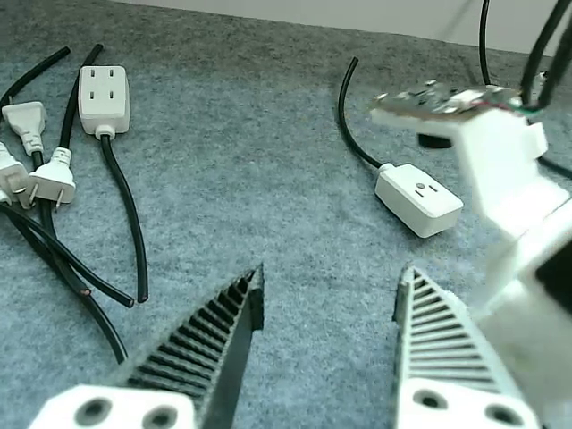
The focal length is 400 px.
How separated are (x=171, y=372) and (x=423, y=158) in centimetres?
26.2

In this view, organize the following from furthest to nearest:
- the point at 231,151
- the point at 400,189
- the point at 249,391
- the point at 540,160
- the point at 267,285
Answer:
the point at 540,160 → the point at 231,151 → the point at 400,189 → the point at 267,285 → the point at 249,391

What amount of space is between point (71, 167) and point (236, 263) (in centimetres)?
12.1

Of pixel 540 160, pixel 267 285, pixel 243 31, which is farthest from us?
pixel 243 31

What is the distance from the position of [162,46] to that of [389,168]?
0.736ft

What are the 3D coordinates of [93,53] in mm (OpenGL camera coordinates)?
(-152, 129, -320)

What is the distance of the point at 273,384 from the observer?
7.26 inches

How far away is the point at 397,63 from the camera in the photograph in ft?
1.267

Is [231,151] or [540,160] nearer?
[231,151]

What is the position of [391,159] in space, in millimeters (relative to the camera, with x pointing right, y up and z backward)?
(77, 41, -297)

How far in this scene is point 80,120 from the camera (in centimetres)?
25.7

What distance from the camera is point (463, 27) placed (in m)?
0.410

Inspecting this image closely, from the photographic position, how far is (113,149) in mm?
263

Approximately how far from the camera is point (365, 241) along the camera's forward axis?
0.800 ft

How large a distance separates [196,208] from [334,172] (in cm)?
9.8

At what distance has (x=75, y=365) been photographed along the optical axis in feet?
0.583

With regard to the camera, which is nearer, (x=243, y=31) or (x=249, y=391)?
(x=249, y=391)

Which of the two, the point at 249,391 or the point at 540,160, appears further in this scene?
the point at 540,160

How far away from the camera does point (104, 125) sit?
260mm

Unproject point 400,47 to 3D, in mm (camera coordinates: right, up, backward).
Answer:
(115, 168, -406)

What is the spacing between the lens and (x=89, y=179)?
0.801ft

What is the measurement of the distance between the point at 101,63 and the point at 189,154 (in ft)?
0.407

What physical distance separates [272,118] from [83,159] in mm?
133
